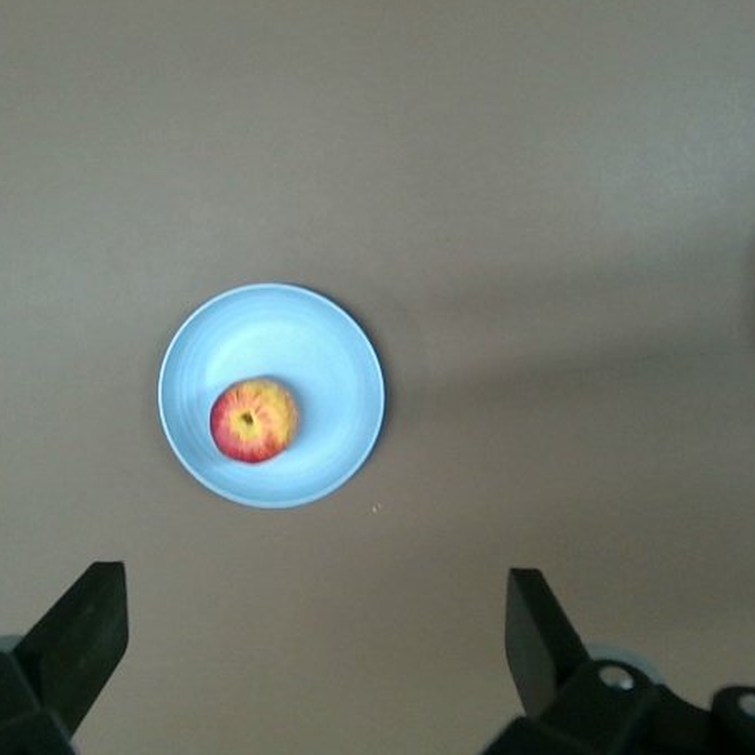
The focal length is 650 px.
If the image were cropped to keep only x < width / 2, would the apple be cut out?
No
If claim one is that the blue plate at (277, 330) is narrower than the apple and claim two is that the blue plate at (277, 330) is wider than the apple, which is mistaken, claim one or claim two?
Claim one
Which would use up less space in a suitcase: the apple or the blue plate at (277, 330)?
The apple
